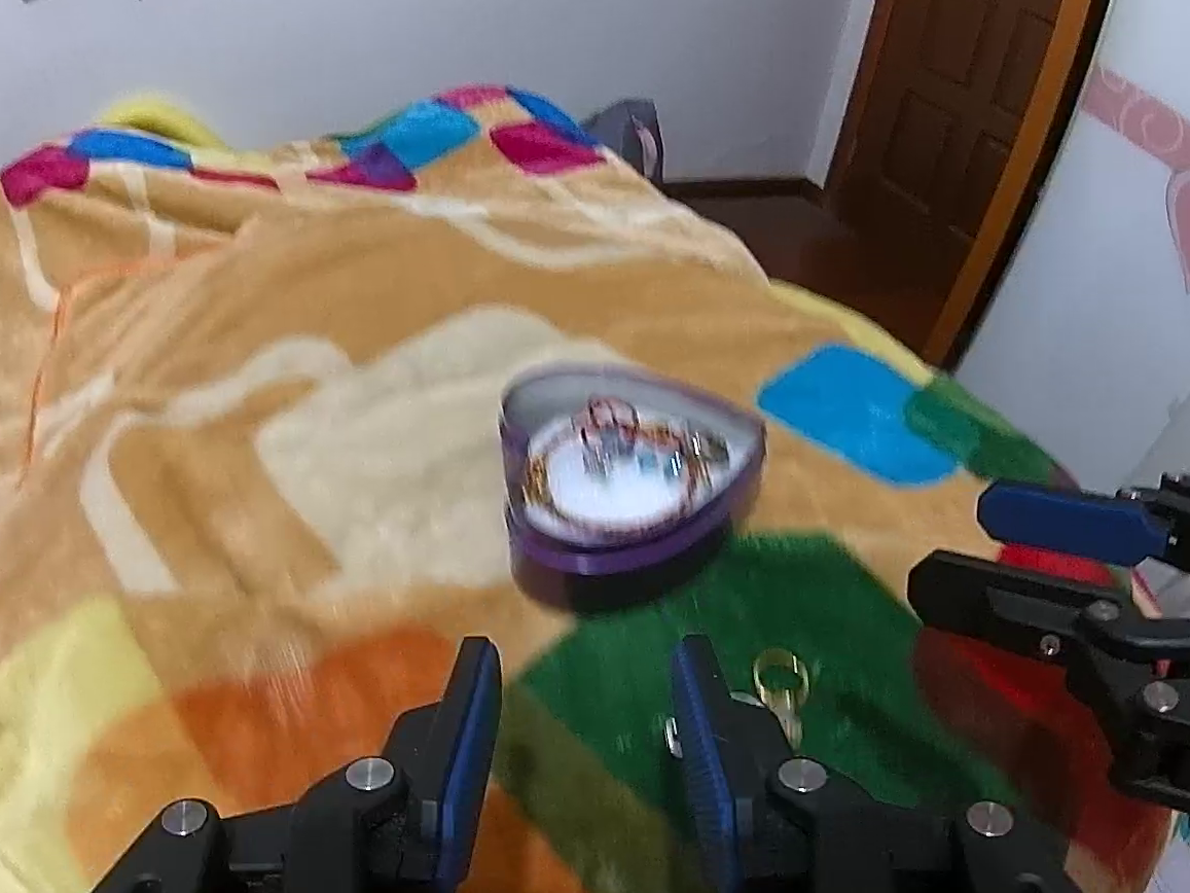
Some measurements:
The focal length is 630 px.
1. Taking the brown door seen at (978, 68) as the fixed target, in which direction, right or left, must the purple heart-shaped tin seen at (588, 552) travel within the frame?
Right
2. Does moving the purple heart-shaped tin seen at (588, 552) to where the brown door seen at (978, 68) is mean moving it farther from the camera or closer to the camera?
Farther
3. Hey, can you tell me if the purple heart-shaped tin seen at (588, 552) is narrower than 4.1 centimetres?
Nope
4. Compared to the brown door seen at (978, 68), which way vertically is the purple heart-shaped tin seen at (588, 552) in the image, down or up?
Down
